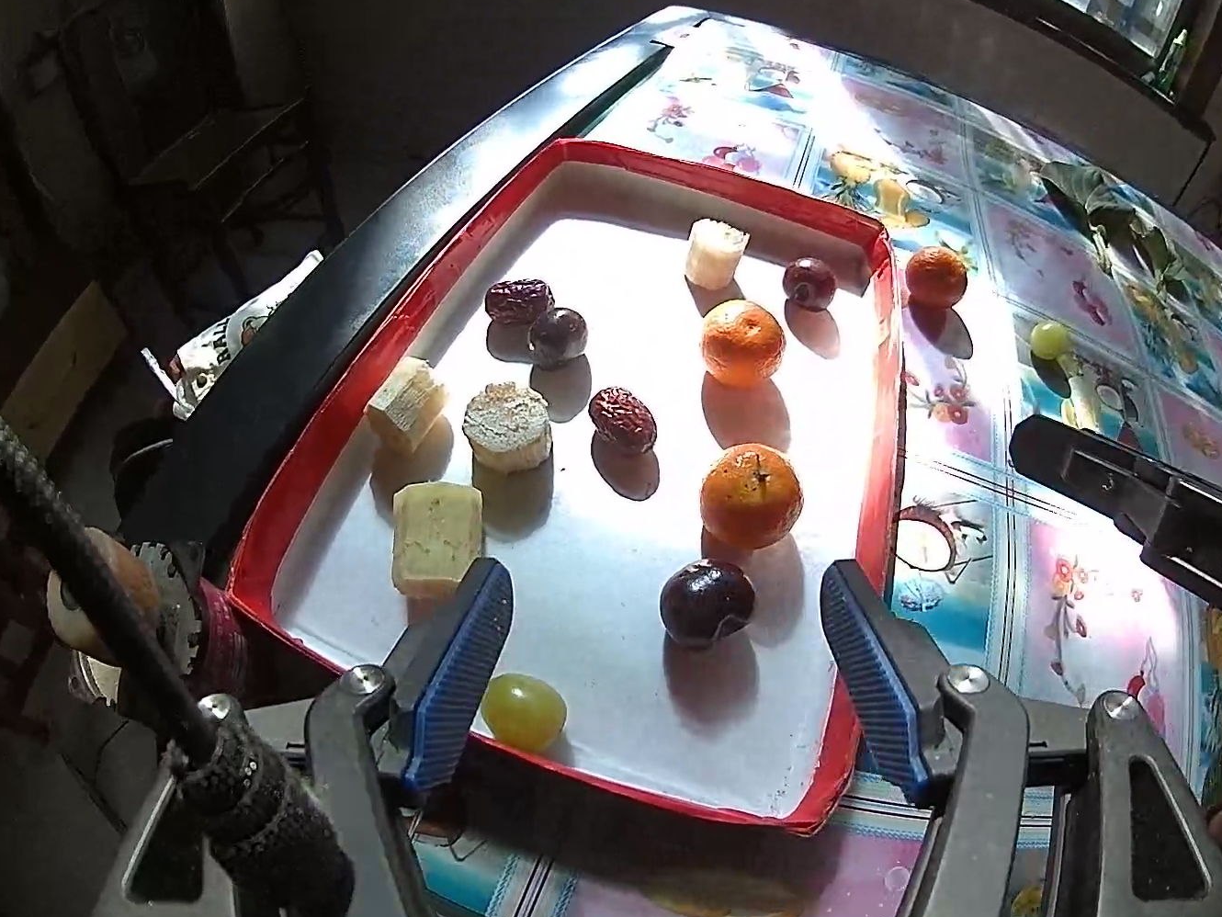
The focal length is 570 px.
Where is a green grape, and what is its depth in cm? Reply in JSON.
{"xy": [522, 711], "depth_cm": 14.6}
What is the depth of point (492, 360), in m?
0.241
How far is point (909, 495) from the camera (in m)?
0.227
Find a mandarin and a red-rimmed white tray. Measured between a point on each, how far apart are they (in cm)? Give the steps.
Mandarin: pixel (752, 500), depth ≈ 18.2 cm
Red-rimmed white tray: pixel (741, 728), depth ≈ 16.5 cm
Difference across the image ≈ 7.5 cm
Depth difference = 18.2 − 16.5 = 1.7 cm
Straight-line distance = √(difference across the image² + depth difference²) = √(7.5² + 1.7²) = 7.7 cm
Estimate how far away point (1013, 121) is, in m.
0.497
